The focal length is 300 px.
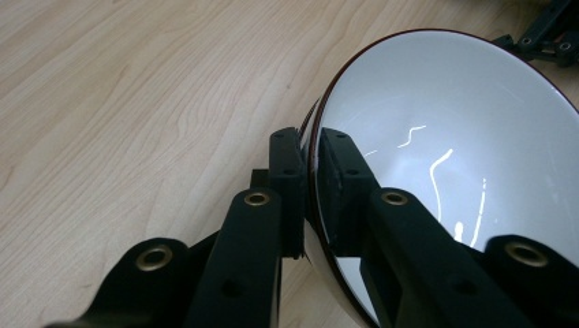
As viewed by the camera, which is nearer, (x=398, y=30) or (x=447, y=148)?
(x=447, y=148)

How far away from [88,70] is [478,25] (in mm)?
346

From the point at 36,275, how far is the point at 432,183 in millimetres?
264

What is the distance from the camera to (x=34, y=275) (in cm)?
19.5

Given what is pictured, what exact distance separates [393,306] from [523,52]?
9.03 inches

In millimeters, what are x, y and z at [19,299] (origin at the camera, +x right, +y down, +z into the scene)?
(-173, 88, 190)

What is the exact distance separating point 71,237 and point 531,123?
0.969 ft

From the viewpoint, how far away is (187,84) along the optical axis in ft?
0.798

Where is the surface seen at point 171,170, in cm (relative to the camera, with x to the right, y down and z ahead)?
(-8.7, 0.5, 21.9)

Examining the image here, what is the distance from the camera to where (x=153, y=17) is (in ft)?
0.871

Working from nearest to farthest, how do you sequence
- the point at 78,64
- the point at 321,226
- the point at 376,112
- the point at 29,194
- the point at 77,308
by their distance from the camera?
the point at 321,226, the point at 376,112, the point at 77,308, the point at 29,194, the point at 78,64

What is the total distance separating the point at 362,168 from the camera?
87 millimetres

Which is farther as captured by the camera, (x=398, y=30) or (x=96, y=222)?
(x=398, y=30)

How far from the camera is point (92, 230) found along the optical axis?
0.671ft

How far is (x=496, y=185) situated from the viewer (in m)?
0.174

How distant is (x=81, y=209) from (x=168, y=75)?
12.2 cm

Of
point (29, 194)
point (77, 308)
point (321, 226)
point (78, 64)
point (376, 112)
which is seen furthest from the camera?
point (78, 64)

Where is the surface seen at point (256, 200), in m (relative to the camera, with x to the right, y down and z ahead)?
(-0.009, 0.010, 0.081)

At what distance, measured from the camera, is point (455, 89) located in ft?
0.540

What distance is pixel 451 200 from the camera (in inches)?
7.08

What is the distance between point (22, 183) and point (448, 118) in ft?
0.967

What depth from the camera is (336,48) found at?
256mm
